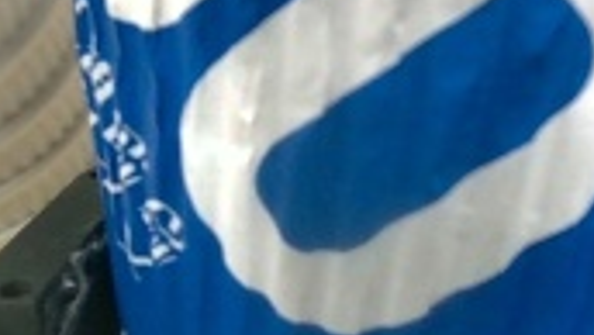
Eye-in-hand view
In the actual world, the spot at pixel (x=260, y=215) is how far from the spot at pixel (x=271, y=288)? Approx. 0.5cm.
Distance of the spot at pixel (x=246, y=305) from the lens? Approx. 5.2cm.
The spot at pixel (x=74, y=257) and the spot at pixel (x=554, y=67): distance? Approx. 4.8cm.
I need to know which of the spot at pixel (x=454, y=53) and the spot at pixel (x=74, y=257) is farther from the camera. The spot at pixel (x=74, y=257).
Give me the depth of the spot at pixel (x=246, y=122). Approx. 4.8cm.
The spot at pixel (x=554, y=67): less than 2.4cm from camera? (yes/no) No.
